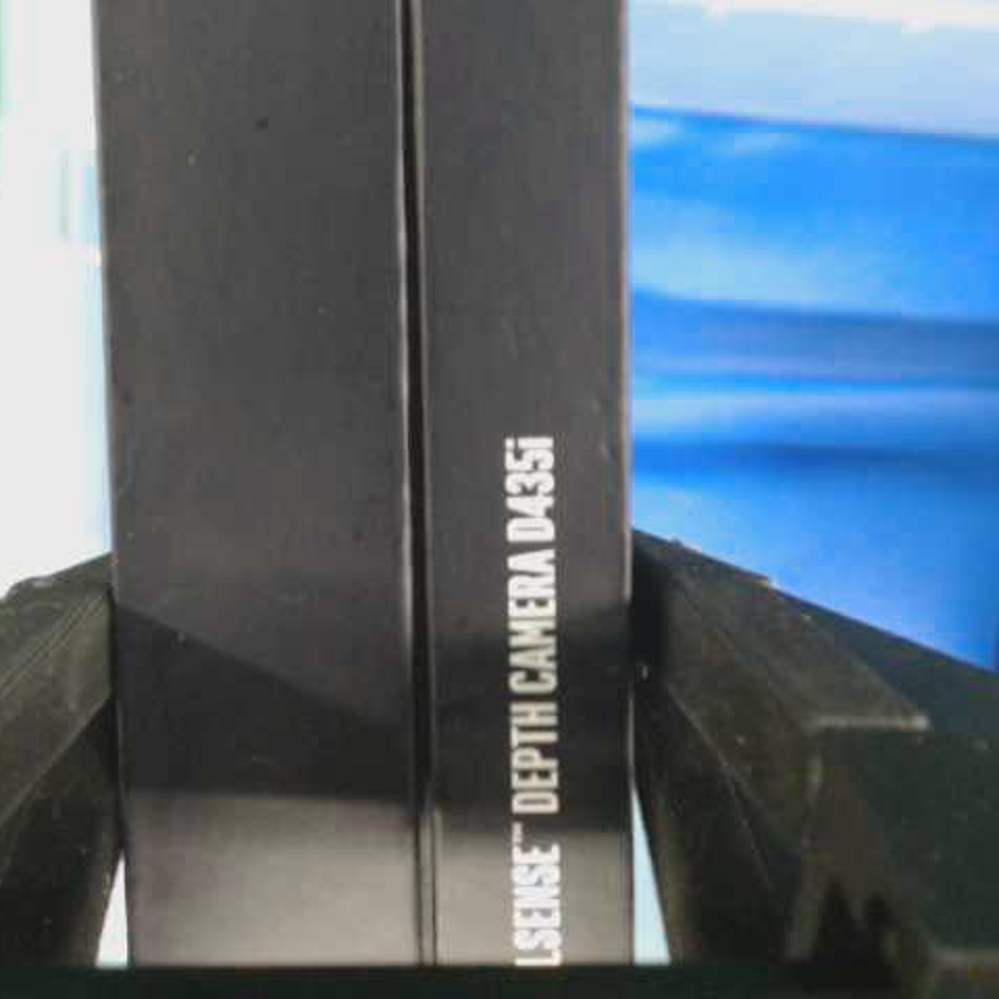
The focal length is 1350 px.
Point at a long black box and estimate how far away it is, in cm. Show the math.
Position in the image: (292, 635)
Edge pixels: (115, 484), (406, 479)
Apparent size = sqrt((406 - 115)**2 + (484 - 479)**2) = 291 px
Physical size ~ 2.7 cm
Distance = focal length * physical size / apparent size = 1350 * 2.7 / 291 = 12.5 cm
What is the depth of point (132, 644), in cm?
12.8
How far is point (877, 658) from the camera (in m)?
0.104
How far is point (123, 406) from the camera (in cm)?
12.2
